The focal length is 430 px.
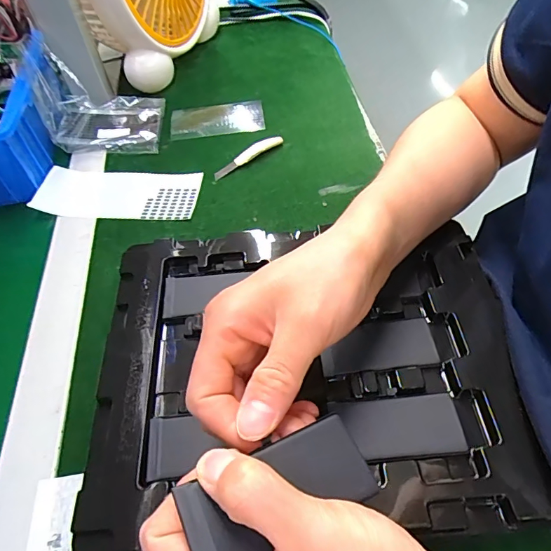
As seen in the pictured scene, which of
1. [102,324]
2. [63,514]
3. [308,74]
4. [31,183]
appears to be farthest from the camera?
[308,74]

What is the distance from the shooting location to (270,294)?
20.4 centimetres

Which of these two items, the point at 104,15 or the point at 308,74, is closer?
the point at 104,15

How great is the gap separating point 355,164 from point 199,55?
0.980 ft

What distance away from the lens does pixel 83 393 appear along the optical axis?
1.026ft

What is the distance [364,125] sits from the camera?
482 mm

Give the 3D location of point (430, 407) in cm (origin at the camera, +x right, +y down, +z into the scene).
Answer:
(9.5, 8.1, 26.3)

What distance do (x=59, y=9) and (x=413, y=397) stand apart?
19.26 inches

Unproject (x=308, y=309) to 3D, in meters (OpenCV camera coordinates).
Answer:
(0.015, 0.016, 0.196)

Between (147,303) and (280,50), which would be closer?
(147,303)

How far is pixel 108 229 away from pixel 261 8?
17.92 inches

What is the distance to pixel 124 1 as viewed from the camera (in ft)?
1.506

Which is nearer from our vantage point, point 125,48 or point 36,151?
point 36,151

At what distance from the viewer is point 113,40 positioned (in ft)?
1.649

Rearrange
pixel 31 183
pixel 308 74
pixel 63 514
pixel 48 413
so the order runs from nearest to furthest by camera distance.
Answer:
pixel 63 514 < pixel 48 413 < pixel 31 183 < pixel 308 74

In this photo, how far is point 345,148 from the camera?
46.1 cm

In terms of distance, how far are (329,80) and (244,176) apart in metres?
0.204

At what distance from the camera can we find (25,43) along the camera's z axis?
1.394ft

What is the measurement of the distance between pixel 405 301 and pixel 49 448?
269 millimetres

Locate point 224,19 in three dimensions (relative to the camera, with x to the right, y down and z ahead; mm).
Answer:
(-76, -385, 641)

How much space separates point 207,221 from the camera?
40.7 centimetres

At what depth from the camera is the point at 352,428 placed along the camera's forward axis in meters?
0.260

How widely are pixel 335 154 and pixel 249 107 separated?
0.134 m
